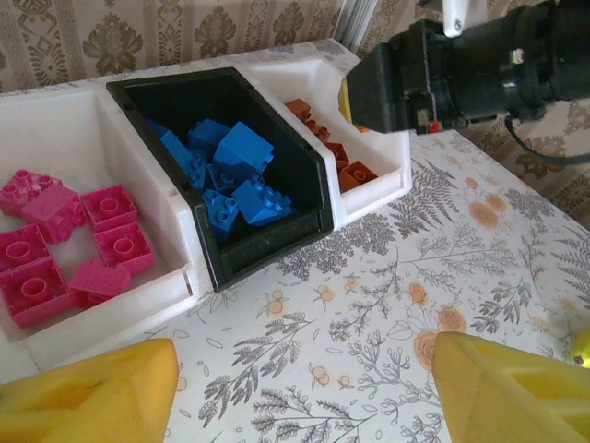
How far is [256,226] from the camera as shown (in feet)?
0.953

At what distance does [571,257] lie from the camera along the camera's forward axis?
439 mm

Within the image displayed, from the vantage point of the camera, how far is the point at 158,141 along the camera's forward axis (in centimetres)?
25.7

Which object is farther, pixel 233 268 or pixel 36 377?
pixel 233 268

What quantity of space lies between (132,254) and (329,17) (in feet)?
1.858

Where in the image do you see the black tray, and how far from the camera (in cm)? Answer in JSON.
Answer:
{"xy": [267, 249], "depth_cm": 28.0}

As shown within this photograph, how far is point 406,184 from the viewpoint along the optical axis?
37.9 cm

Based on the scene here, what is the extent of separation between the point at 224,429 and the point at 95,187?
8.80 inches

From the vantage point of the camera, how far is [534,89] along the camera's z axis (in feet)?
0.646

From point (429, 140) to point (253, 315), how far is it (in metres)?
0.378

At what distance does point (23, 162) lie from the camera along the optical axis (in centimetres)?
27.5

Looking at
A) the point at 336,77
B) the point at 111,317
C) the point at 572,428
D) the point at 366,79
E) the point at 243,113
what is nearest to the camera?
the point at 572,428

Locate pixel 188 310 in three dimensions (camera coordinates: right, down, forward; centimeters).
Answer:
(-8.2, 6.6, 26.8)

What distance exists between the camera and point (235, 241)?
0.937 feet

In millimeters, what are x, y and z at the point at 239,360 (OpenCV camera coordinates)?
(-42, 99, 257)

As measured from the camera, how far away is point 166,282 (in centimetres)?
23.1

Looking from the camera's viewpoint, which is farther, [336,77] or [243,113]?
[336,77]

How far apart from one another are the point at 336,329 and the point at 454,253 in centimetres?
17.5
